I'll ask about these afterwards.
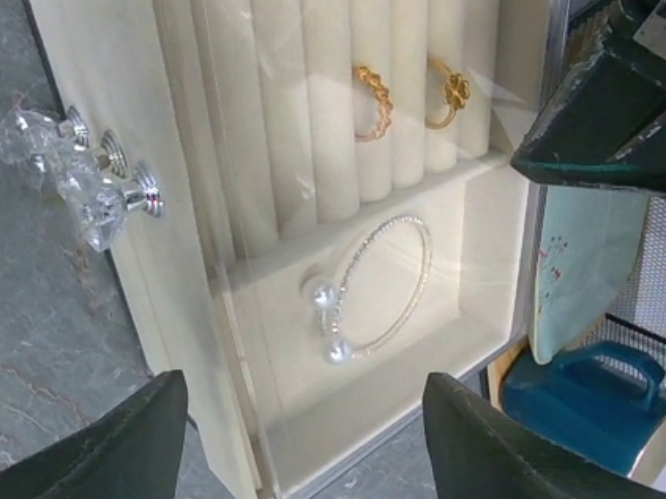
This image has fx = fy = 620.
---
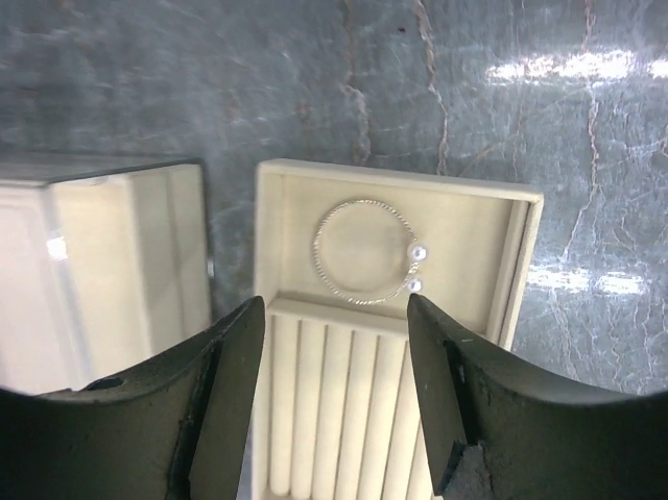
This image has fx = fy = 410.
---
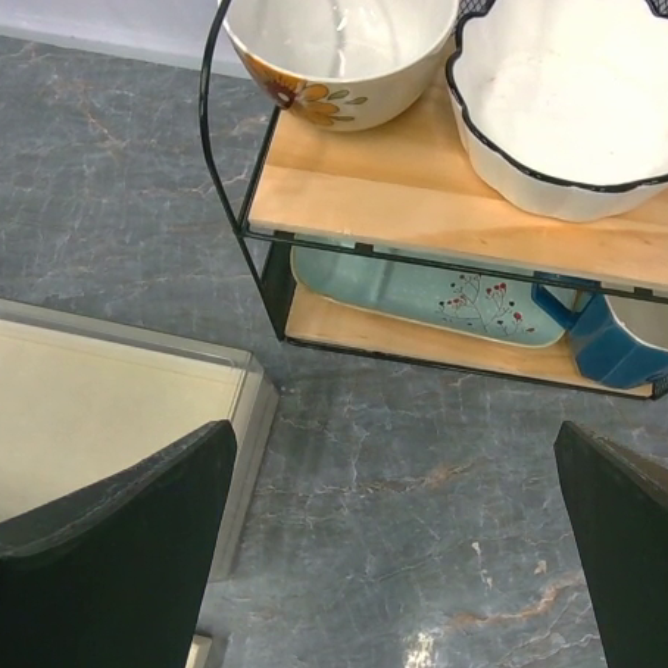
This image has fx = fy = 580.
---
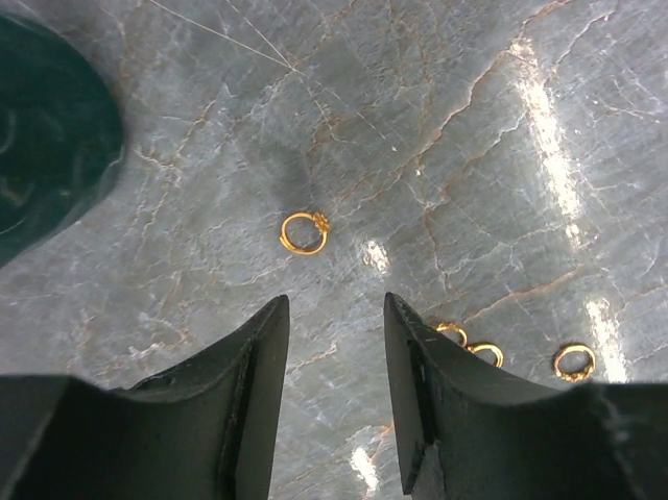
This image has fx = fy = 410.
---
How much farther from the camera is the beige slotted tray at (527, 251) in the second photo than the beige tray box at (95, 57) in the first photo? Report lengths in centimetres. 3.8
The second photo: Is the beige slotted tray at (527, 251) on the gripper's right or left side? right
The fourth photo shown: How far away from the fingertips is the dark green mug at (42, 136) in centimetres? 10.9
